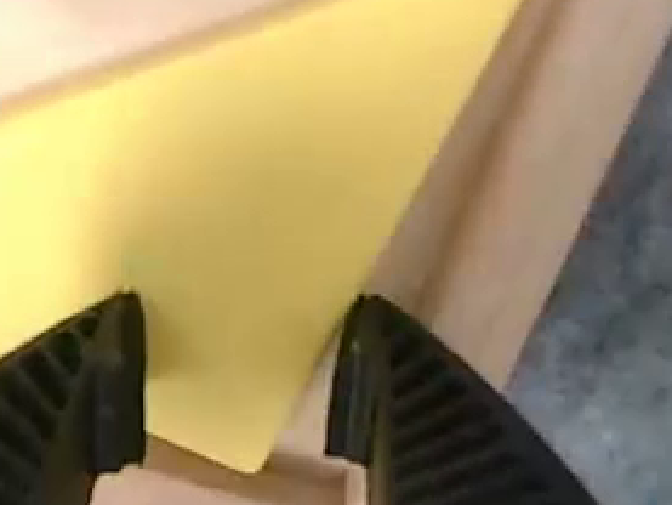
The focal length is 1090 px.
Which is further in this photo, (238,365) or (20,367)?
(238,365)

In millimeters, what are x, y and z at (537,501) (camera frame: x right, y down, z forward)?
(17, 21, 99)

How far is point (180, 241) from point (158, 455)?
0.028m

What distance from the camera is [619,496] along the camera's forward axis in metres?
0.142

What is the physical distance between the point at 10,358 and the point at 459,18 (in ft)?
0.189

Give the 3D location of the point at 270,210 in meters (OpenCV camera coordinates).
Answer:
(-0.007, -0.005, 0.123)

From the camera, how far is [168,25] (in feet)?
0.381

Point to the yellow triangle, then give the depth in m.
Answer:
(197, 185), 0.121 m

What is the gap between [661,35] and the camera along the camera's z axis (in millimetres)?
114

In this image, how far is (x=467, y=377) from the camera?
112 millimetres

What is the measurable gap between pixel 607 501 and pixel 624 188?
0.133 feet

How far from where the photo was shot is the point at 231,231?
0.405 feet

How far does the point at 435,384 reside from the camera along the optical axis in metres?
0.112

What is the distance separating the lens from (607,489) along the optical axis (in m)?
0.141

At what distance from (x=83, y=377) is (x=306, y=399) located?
0.035 m

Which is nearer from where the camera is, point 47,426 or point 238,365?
point 47,426

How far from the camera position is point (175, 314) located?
0.417ft
